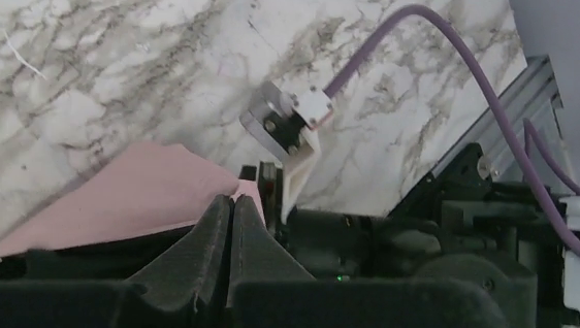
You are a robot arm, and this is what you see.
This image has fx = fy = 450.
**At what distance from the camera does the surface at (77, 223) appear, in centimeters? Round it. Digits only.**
27

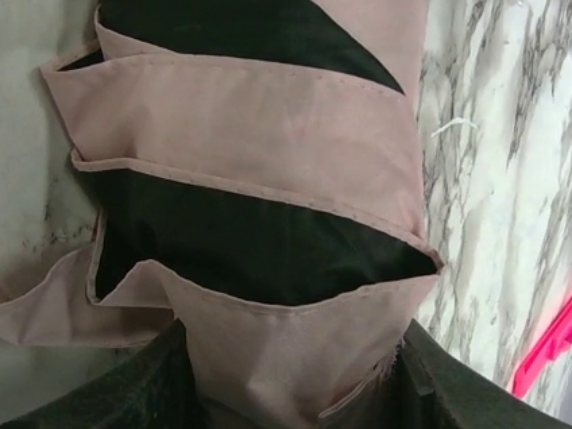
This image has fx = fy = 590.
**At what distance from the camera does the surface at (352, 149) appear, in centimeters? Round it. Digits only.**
10

